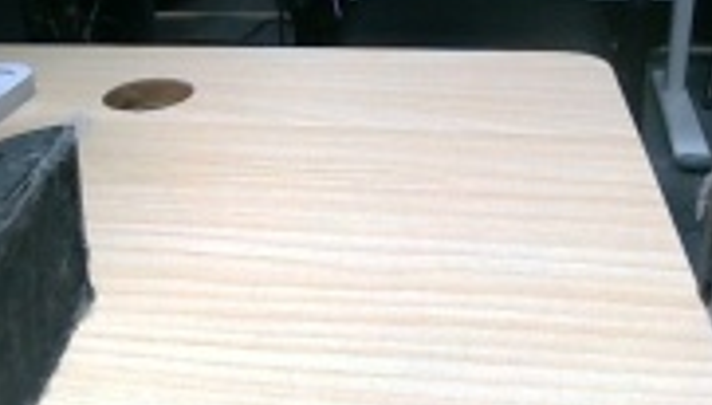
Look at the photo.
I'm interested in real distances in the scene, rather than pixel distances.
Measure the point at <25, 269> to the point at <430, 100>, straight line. 37.1 cm
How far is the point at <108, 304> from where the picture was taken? 28.7 cm
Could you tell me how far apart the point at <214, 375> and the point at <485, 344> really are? 8.1 cm
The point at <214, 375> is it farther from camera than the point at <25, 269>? yep
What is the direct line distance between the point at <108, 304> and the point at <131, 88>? 21.2 cm
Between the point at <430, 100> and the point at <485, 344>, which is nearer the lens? the point at <485, 344>
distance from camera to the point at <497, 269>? 30.0 cm
